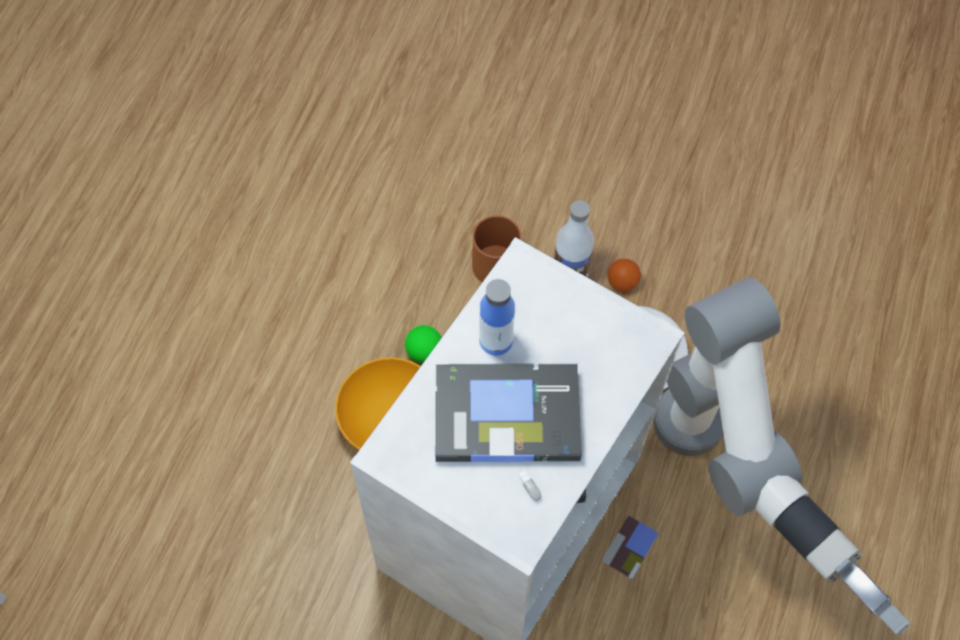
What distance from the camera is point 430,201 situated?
2.208m

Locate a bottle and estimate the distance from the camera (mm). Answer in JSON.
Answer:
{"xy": [496, 318], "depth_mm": 1468}

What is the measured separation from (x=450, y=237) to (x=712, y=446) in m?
0.576

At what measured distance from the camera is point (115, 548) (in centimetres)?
192.5

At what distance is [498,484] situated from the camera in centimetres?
148.2

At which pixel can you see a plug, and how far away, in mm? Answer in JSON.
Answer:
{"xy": [530, 486], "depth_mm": 1471}

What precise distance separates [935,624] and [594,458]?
73.4 centimetres

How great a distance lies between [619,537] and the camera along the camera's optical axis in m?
1.939

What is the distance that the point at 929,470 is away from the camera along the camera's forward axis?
6.542 feet

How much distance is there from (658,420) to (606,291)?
45.6 cm

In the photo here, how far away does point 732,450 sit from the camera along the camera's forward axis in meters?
1.707

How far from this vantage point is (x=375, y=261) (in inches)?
84.76

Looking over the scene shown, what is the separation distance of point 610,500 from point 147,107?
1.107 m

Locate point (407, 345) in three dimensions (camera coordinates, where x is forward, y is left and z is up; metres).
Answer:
(2.031, 0.118, -0.041)

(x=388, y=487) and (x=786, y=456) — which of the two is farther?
(x=786, y=456)

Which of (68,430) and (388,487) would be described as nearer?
(388,487)

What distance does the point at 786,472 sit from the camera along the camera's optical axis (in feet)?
5.564

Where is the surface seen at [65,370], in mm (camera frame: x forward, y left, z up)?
(2057, 682, -83)

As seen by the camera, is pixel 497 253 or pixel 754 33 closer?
pixel 497 253
